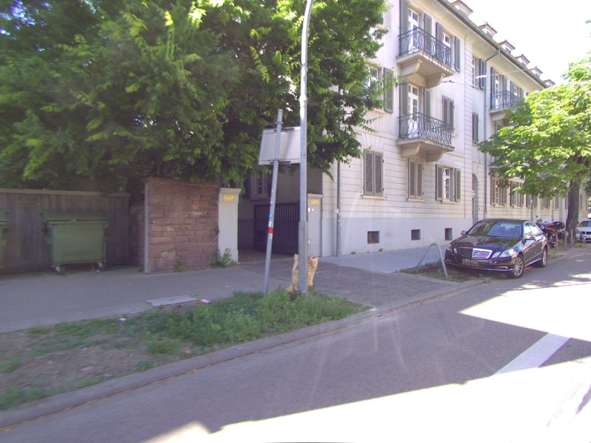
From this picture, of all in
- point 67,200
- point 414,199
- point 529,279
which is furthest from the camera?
point 414,199

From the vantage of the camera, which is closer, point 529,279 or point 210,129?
point 210,129

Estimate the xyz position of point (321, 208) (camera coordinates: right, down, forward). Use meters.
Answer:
(0.87, -0.41, 12.23)

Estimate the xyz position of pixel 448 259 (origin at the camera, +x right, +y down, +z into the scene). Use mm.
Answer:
(4184, 998, 9821)

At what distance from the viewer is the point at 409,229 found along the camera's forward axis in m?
15.5

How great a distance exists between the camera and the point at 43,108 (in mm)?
6198

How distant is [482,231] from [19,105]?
1206cm

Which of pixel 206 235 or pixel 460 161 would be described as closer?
pixel 206 235

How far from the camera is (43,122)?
294 inches

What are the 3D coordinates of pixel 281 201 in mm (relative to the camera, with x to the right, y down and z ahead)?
(-520, -738, 13929)

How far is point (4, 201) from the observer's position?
28.8 feet

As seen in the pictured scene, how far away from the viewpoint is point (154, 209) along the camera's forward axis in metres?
8.66

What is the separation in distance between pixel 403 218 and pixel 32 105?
41.8 ft

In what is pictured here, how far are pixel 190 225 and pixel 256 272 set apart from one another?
79.1 inches

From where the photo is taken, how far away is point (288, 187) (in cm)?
1363

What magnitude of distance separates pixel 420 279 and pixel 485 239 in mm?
2587

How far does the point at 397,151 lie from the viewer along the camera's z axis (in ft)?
49.2

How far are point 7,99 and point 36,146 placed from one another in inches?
30.8

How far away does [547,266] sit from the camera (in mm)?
11013

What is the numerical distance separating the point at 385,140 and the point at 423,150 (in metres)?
2.87

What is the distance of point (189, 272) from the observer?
894 centimetres

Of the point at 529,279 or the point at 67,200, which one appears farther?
the point at 67,200

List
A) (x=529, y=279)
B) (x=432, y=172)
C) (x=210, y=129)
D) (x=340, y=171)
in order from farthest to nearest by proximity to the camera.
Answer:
(x=432, y=172) → (x=340, y=171) → (x=529, y=279) → (x=210, y=129)
